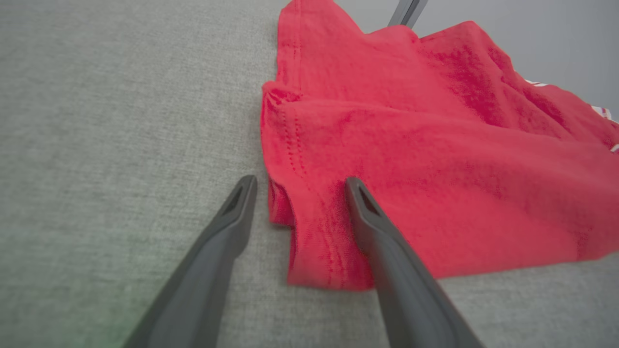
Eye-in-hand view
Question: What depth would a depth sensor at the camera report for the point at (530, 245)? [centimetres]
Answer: 11.7

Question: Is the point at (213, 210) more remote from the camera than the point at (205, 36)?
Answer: no

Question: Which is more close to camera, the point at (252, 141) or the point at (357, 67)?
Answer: point at (252, 141)

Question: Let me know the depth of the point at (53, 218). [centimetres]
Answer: 7.5

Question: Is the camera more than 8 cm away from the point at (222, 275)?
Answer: no

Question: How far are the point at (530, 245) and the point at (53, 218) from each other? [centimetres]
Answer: 20.4

